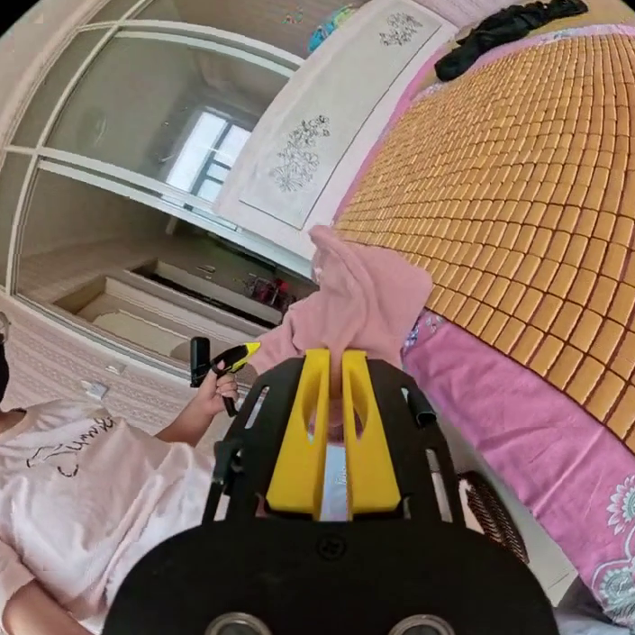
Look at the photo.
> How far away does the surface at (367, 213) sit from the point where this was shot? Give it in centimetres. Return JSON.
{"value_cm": 76.7}
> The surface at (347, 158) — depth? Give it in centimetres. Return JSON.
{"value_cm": 107.4}
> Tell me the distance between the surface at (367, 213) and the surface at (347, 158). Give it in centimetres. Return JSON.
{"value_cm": 52.2}
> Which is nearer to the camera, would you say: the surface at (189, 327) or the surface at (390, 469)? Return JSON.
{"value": "surface at (390, 469)"}
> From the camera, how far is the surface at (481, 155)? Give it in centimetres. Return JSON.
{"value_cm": 36.2}
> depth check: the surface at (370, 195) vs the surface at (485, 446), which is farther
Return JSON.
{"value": "surface at (370, 195)"}
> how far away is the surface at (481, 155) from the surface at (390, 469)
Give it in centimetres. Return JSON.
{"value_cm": 54.1}
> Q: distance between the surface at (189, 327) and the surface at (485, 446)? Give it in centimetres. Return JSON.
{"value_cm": 266.0}
